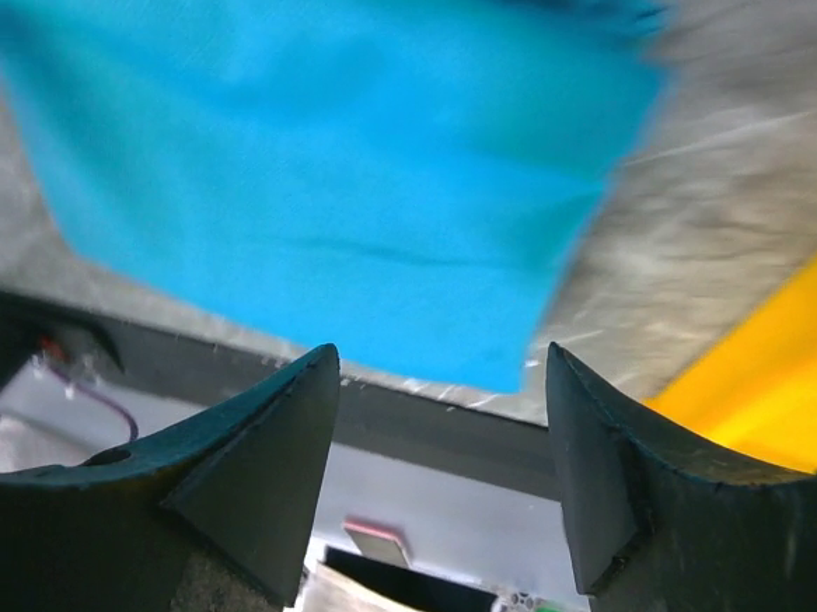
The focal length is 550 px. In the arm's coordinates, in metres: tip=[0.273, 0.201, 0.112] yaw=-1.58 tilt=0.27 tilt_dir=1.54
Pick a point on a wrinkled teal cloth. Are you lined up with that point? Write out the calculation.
Wrinkled teal cloth: at (356, 151)
Spot straight below the gripper: (494, 206)
Gap right in the picture ≈ -0.050 m
Gap up in the picture ≈ 0.012 m
Picture right, in the arm's axes = (cos(yaw), sin(yaw)) = (cos(-1.58), sin(-1.58)) = (-0.009, -1.000)
Picture up, in the arm's axes = (-sin(yaw), cos(yaw)) = (1.000, -0.009)
Move = gap right * picture right + gap up * picture up = -0.050 * (-0.009, -1.000) + 0.012 * (1.000, -0.009) = (0.012, 0.050) m
New position = tip + move = (0.273, 0.201) + (0.012, 0.050) = (0.285, 0.251) m
Distance to move = sqrt(0.012^2 + 0.050^2) = 0.051 m
Lined up (within 0.02 m)? 0.051 >= 0.02, so no
